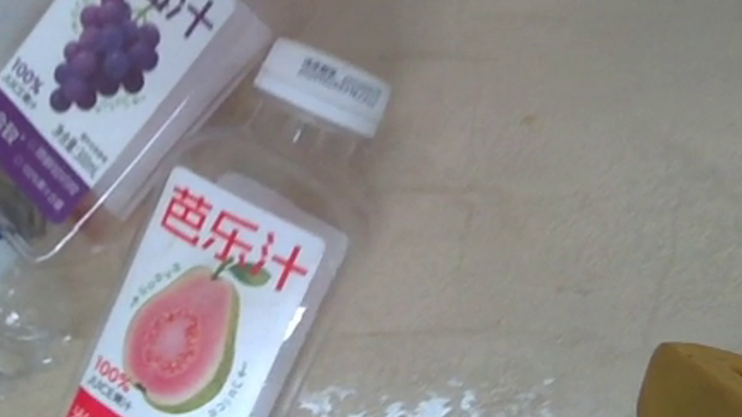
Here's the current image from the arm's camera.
Question: If I widen the canvas only on the side opposite where the grape-label bottle at [122, 52] lies relative to the gripper, do I extend the right or left edge?
A) left B) right
Answer: B

Question: For a person standing where the camera is and facing the same way, which hand, left or right, is nearer to the grape-label bottle at [122, 52]?
A) left B) right
Answer: A

